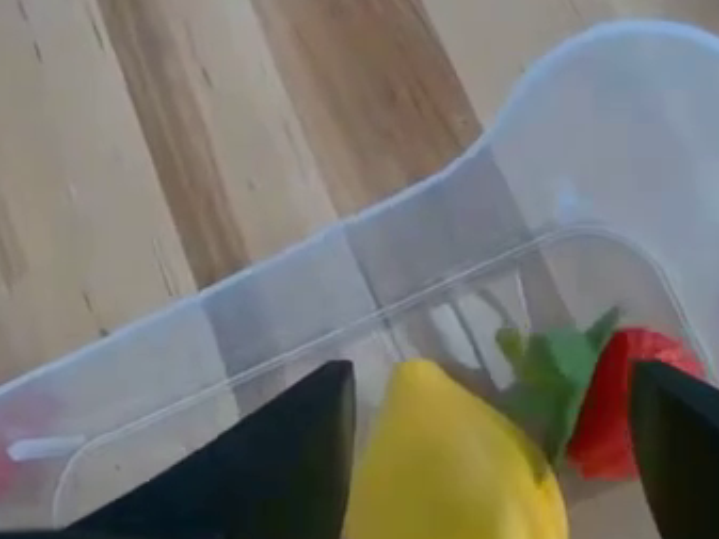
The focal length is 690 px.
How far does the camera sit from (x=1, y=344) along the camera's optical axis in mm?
212

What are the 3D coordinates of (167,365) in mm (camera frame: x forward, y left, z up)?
(196, 52, -26)

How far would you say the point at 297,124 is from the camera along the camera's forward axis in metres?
0.19

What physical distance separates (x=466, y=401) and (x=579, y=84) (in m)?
0.09

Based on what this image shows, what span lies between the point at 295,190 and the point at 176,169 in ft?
0.12

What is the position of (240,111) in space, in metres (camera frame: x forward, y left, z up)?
(0.200, 0.033, 0.044)

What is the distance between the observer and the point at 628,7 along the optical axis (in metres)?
0.17

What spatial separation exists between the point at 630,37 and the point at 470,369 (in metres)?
0.09

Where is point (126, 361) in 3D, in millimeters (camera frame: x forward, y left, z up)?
(200, 63, -25)

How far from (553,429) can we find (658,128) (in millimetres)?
79

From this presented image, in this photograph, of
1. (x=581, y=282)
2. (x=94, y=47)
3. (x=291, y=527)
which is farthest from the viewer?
(x=94, y=47)

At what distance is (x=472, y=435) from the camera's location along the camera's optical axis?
0.13m

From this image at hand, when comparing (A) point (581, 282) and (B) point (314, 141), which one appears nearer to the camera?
(A) point (581, 282)

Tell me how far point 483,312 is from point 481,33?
0.244 ft

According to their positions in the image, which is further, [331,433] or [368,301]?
[368,301]

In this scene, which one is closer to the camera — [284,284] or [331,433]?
[331,433]

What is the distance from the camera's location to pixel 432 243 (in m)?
0.18

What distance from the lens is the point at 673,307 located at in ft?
0.52

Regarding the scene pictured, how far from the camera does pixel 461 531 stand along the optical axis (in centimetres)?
12.4

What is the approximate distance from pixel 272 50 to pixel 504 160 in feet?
0.24

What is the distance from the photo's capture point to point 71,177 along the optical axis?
21.3 cm

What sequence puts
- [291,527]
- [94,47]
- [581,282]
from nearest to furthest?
[291,527] < [581,282] < [94,47]

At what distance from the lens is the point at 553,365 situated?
153 mm
